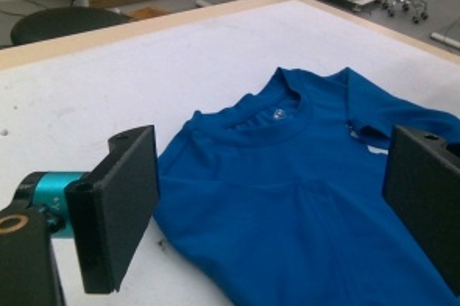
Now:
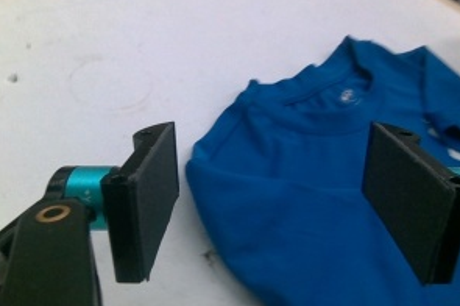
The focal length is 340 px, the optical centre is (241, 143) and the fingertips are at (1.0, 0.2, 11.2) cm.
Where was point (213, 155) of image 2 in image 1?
[166, 169]
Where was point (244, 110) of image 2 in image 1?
[189, 134]
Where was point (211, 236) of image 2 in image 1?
[162, 229]
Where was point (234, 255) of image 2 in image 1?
[180, 239]
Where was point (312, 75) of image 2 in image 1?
[249, 102]
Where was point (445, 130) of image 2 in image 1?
[360, 130]
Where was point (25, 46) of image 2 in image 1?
[13, 107]
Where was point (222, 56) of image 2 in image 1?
[174, 97]
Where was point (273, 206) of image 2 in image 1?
[212, 201]
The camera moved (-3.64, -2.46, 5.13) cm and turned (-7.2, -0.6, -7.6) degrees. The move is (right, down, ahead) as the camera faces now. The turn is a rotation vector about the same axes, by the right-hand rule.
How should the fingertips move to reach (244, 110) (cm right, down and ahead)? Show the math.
In image 1: (189, 134)
Lens distortion: small
With the camera's turn undone = (189, 134) rotated by (7.2, 0.6, 7.6) degrees = (197, 84)
Shift in x = 197 - 244 = -47 px
Pixels from centre = 197 - 241 = -44 px
Depth = (focal length * move right - pixels from centre * move ahead) / shift = (340 * (-3.64) - (-44) * 5.13) / (-47) = (-1237.6 - (-225.72)) / (-47) = -1011.88 / (-47) = 21.5 cm
Right of the camera = (x - centre x) * depth / focal length = (244 - 241) * 21.5 / 340 = 0.2 cm
Down from the camera = (y - centre y) * depth / focal length = (110 - 143) * 21.5 / 340 = -2.1 cm
Offset = (right, down, depth) - fingertips = (0.2, -2.1, 21.5) - (1.0, 0.2, 11.2) = (-0.8, -2.3, 10.3) cm
Would the fingertips close on that exact spot? no
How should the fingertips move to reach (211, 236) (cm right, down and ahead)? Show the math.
In image 1: (162, 229)
Lens distortion: small
With the camera's turn undone = (162, 229) rotated by (7.2, 0.6, 7.6) degrees = (160, 174)
Shift in y = 174 - 236 = -62 px
Pixels from centre = 174 - 143 = 31 px
Depth = (focal length * move down - pixels from centre * move ahead) / shift = (340 * (-2.46) - 31 * 5.13) / (-62) = (-836.4 - 159.03) / (-62) = -995.43 / (-62) = 16.1 cm
Right of the camera = (x - centre x) * depth / focal length = (211 - 241) * 16.1 / 340 = -1.4 cm
Down from the camera = (y - centre y) * depth / focal length = (236 - 143) * 16.1 / 340 = 4.4 cm
Offset = (right, down, depth) - fingertips = (-1.4, 4.4, 16.1) - (1.0, 0.2, 11.2) = (-2.4, 4.2, 4.9) cm
Would the fingertips close on that exact spot? no
